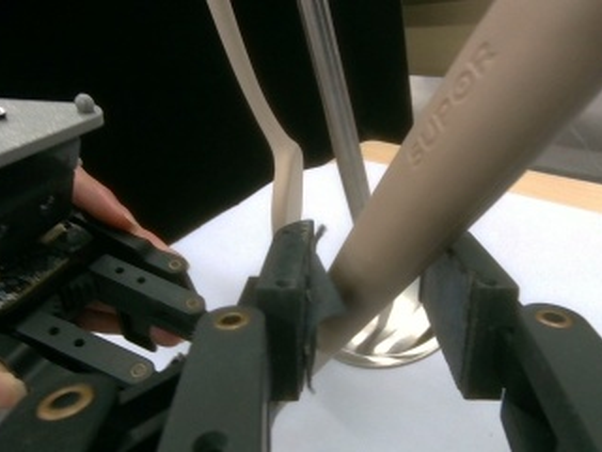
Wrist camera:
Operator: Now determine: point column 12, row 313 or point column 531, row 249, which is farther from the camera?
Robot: Point column 531, row 249
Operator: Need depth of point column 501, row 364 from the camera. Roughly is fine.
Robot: 0.07 m
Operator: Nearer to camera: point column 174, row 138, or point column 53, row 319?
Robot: Point column 53, row 319
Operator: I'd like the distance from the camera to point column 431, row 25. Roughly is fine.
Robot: 1.69 m
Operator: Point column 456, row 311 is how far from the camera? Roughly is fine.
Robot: 0.08 m
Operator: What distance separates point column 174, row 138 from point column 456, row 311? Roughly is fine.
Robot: 0.88 m
